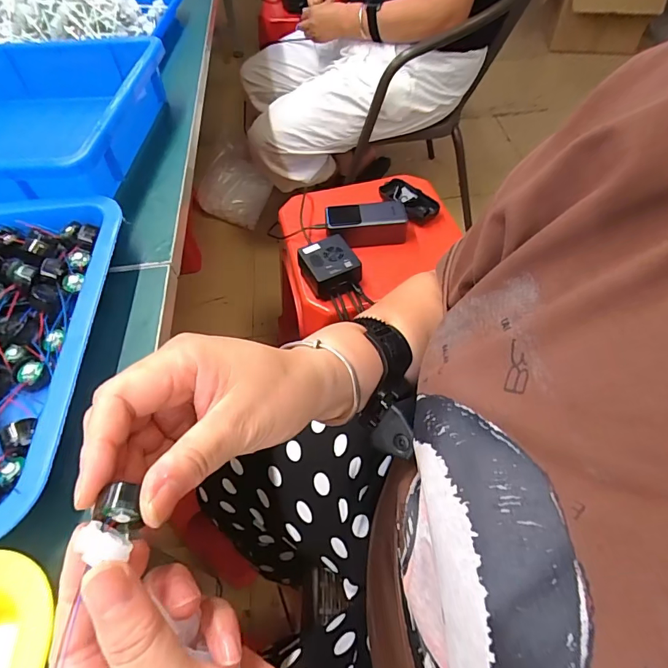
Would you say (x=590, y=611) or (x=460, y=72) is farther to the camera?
(x=460, y=72)

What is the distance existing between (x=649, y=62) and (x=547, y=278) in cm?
11.4

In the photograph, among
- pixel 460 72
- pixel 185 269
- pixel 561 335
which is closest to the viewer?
pixel 561 335

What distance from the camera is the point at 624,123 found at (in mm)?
184

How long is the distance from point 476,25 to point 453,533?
3.110ft

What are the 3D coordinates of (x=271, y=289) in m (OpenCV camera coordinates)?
(-0.192, -0.136, 1.290)

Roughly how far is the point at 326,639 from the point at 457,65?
42.00 inches

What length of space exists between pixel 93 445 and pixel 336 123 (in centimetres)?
95.7

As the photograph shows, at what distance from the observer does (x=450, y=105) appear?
1004 mm

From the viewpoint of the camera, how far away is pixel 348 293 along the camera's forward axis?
660 mm

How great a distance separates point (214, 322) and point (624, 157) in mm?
1162

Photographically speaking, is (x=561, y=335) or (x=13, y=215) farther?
(x=13, y=215)

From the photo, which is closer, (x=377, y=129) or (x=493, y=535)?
(x=493, y=535)

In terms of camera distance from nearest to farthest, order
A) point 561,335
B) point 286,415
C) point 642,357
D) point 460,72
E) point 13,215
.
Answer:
point 642,357 → point 561,335 → point 286,415 → point 13,215 → point 460,72

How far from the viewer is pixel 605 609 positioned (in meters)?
0.149

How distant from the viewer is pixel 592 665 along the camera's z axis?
0.473ft

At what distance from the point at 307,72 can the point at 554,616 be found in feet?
4.102

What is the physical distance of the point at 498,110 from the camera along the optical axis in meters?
1.809

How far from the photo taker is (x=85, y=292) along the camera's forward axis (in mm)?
287

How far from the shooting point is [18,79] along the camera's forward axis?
487 millimetres

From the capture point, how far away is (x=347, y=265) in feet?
2.057

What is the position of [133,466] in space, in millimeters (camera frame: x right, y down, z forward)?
(-99, 65, 213)

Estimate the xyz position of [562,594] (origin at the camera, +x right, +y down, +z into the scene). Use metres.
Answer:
(0.080, 0.091, 0.161)
